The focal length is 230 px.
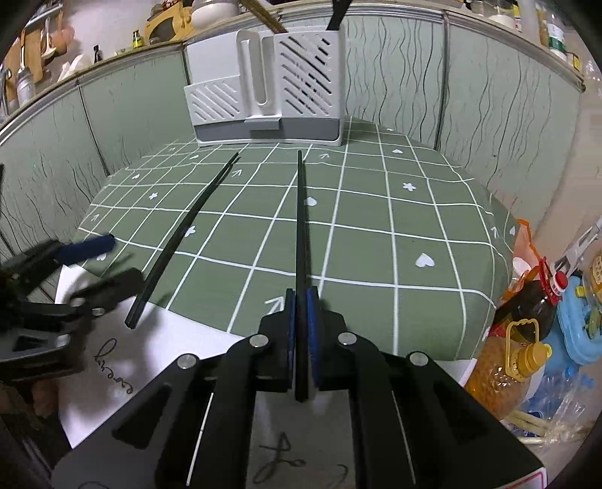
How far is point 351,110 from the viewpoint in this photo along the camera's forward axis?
0.56 m

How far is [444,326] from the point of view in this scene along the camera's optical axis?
11.2 cm

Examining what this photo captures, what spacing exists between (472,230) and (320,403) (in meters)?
0.18

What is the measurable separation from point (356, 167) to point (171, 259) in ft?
0.70

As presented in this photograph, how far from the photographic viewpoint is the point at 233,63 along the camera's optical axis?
246mm

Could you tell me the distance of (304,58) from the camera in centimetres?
22.1

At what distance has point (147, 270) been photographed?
6.39 inches

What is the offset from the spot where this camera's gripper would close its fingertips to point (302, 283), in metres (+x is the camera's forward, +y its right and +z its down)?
(0.010, 0.001, -0.010)

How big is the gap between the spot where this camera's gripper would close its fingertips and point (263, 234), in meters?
0.07

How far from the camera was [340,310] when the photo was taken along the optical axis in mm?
131

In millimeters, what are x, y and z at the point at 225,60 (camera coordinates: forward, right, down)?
(246, -105, -259)

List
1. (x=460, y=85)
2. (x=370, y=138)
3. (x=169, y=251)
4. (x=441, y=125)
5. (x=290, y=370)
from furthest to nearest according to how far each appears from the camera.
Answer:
(x=441, y=125) > (x=460, y=85) > (x=370, y=138) > (x=169, y=251) > (x=290, y=370)

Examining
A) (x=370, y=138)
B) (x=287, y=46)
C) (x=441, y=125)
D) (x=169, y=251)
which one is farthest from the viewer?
(x=441, y=125)

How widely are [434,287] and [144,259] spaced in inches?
9.03

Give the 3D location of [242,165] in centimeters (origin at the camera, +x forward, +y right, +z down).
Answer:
(27.0, -7.0, -9.2)

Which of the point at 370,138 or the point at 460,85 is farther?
the point at 460,85

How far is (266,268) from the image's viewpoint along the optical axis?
0.514ft

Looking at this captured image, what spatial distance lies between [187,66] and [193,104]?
66.0cm

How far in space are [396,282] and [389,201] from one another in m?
0.09

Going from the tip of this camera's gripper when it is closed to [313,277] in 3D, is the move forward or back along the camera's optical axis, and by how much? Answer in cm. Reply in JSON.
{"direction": "forward", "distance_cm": 1.9}

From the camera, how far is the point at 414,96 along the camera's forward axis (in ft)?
1.47

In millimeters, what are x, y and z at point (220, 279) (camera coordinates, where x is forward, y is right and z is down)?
(152, -54, 27)

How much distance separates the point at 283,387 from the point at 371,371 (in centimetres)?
2.9

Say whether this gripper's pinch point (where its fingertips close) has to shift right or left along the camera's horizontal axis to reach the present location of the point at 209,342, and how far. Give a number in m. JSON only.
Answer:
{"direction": "left", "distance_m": 0.054}

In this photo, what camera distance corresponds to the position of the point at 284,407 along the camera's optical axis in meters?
0.09

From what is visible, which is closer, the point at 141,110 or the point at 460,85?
the point at 460,85
